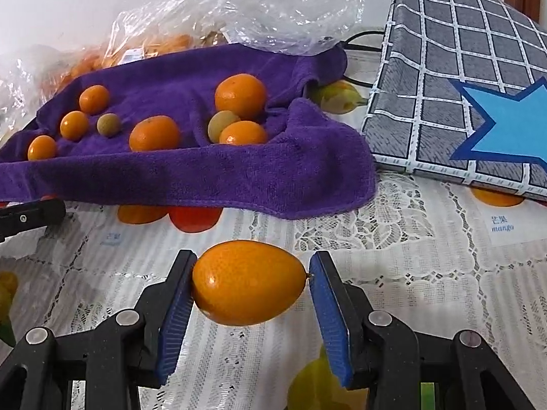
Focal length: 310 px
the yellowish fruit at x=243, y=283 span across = 4 centimeters
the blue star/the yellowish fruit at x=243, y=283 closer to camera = The yellowish fruit
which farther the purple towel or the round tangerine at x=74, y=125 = The round tangerine
